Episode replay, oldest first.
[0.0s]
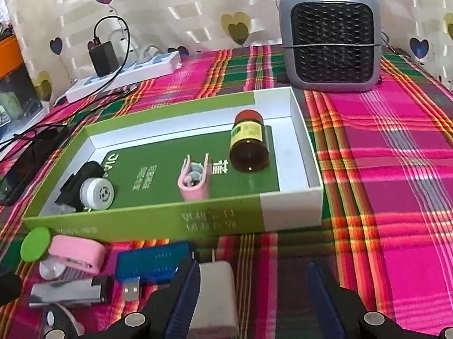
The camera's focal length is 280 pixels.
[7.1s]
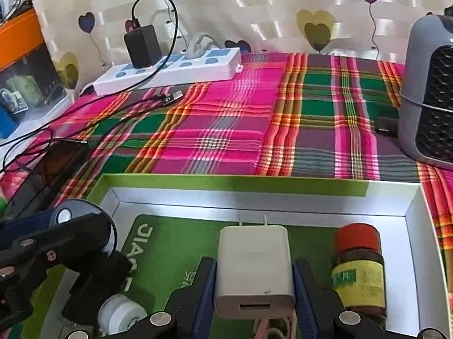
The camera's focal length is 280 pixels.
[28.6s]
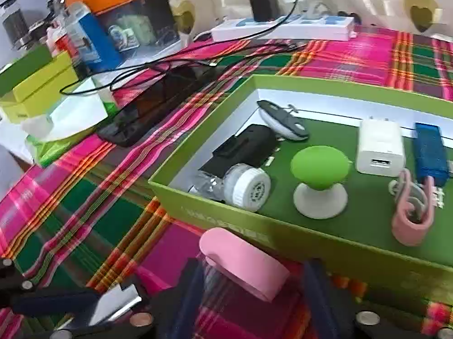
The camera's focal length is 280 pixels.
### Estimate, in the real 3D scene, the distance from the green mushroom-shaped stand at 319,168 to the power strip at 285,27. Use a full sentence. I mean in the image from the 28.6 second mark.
The vector from the green mushroom-shaped stand at 319,168 to the power strip at 285,27 has a length of 356 mm.

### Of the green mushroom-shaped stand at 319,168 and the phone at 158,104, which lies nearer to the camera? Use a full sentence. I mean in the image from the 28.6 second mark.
For the green mushroom-shaped stand at 319,168 versus the phone at 158,104, closer to the camera is the green mushroom-shaped stand.

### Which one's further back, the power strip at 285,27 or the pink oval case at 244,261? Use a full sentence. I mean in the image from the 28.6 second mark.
For the power strip at 285,27 versus the pink oval case at 244,261, the deeper object is the power strip.

